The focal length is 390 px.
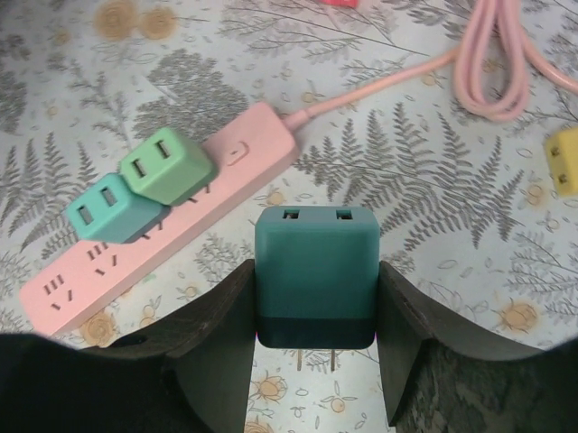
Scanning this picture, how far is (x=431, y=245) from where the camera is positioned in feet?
0.848

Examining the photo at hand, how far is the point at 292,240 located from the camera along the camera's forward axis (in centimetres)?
12.3

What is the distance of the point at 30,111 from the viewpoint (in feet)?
1.148

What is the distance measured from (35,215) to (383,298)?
12.71 inches

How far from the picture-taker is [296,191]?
0.936 feet

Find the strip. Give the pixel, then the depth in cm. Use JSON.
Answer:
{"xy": [149, 230], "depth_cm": 27.5}

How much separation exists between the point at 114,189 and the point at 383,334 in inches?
7.18

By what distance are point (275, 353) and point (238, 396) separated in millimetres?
173

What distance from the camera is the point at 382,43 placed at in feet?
0.933

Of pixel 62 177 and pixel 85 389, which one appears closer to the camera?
pixel 85 389

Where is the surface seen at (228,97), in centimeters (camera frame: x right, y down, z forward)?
(-4.6, -9.2, 30.8)

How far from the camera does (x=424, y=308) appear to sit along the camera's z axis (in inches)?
3.63

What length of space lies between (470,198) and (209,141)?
18.3cm

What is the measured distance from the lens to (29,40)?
14.17 inches

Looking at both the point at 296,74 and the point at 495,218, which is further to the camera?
the point at 296,74

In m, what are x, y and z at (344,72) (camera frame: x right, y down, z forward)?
(0.042, -0.107, 0.288)

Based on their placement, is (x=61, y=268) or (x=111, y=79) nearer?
(x=61, y=268)

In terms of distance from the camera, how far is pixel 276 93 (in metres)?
0.299

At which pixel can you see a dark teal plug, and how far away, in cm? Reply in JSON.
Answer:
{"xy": [317, 247], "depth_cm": 12.2}
